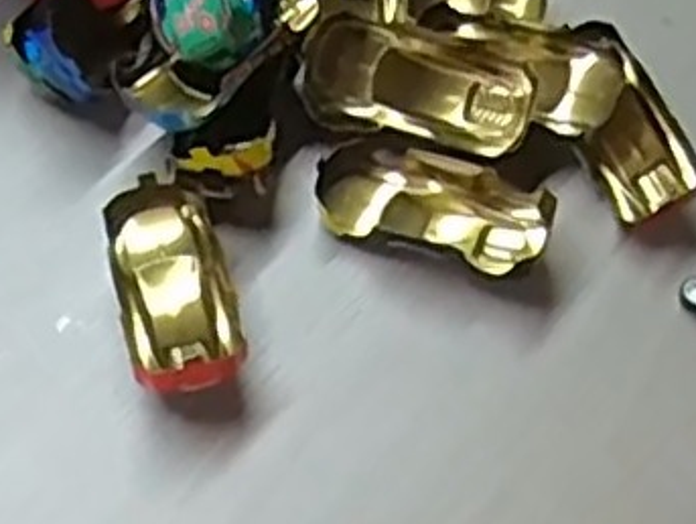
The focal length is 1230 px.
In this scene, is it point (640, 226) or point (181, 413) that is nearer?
point (181, 413)

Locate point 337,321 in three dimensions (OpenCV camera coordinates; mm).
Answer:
(-3, 16, 321)

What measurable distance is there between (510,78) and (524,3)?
3.7 cm

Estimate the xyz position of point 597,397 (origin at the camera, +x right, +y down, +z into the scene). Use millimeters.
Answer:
(65, 35, 316)

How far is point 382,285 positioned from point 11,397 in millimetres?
99

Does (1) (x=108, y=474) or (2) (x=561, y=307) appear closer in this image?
(1) (x=108, y=474)

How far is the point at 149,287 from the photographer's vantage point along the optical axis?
1.067ft

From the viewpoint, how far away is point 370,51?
0.35 metres

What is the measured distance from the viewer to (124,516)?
291 mm

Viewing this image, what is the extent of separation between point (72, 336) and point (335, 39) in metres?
0.11

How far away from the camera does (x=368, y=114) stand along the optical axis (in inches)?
13.81

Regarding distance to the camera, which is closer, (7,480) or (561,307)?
(7,480)

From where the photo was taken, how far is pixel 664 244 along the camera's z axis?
34.3cm

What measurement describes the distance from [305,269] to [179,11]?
0.251 ft

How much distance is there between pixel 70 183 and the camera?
0.34 meters

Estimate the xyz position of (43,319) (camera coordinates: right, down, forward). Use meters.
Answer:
(-0.079, 0.015, 0.321)

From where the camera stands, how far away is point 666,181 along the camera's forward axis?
13.58 inches

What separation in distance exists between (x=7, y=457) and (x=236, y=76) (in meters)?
0.12

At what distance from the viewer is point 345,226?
0.34 m

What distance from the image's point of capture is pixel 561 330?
1.073 ft

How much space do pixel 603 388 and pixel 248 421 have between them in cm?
9.2
